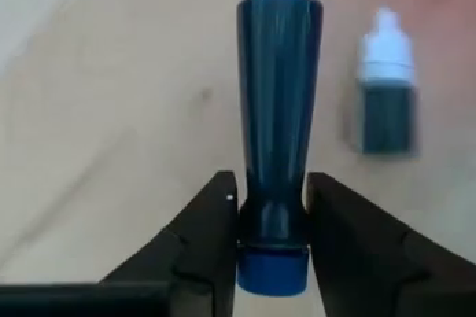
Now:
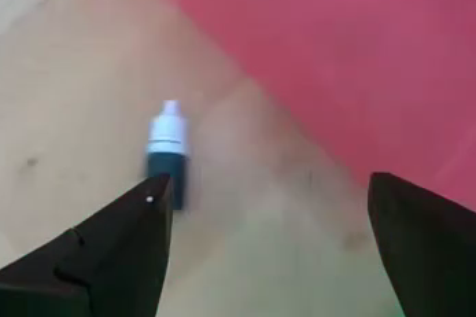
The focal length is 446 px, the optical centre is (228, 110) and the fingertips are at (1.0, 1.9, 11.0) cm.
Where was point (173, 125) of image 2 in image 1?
[395, 49]
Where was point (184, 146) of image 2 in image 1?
[410, 73]
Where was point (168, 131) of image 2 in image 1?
[387, 56]
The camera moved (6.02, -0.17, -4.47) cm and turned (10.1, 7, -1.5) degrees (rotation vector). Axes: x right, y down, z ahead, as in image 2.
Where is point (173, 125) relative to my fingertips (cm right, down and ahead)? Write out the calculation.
Match in image 1: (395, 49)
Lens distortion: small
With the camera's turn undone = (395, 49) rotated by (-10.1, -7, 1.5) degrees = (335, 132)
Shift in x = 335 - 173 = 162 px
Pixels from centre = 335 - 228 = 107 px
Depth = (focal length × move right - pixels from centre × move ahead) / shift = (446 × 6.02 - 107 × (-4.47)) / 162 = (2684.92 - (-478.29)) / 162 = 3163.21 / 162 = 19.5 cm
Right of the camera = (x - centre x) × depth / focal length = (173 - 228) × 19.5 / 446 = -2.4 cm
Down from the camera = (y - centre y) × depth / focal length = (125 - 110) × 19.5 / 446 = 0.7 cm
Offset = (right, down, depth) - fingertips = (-2.4, 0.7, 19.5) - (1.0, 1.9, 11.0) = (-3.4, -1.2, 8.5) cm
Between the fingers? no
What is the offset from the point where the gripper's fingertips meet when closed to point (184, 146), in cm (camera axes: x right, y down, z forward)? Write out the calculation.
Match in image 1: (410, 73)
Lens distortion: small
With the camera's turn undone = (410, 73) rotated by (-10.1, -7, 1.5) degrees = (349, 156)
Shift in x = 349 - 184 = 165 px
Pixels from centre = 349 - 228 = 121 px
Depth = (focal length × move right - pixels from centre × move ahead) / shift = (446 × 6.02 - 121 × (-4.47)) / 165 = (2684.92 - (-540.87)) / 165 = 3225.79 / 165 = 19.6 cm
Right of the camera = (x - centre x) × depth / focal length = (184 - 228) × 19.6 / 446 = -1.9 cm
Down from the camera = (y - centre y) × depth / focal length = (146 - 110) × 19.6 / 446 = 1.6 cm
Offset = (right, down, depth) - fingertips = (-1.9, 1.6, 19.6) - (1.0, 1.9, 11.0) = (-2.9, -0.3, 8.6) cm
Between the fingers? no
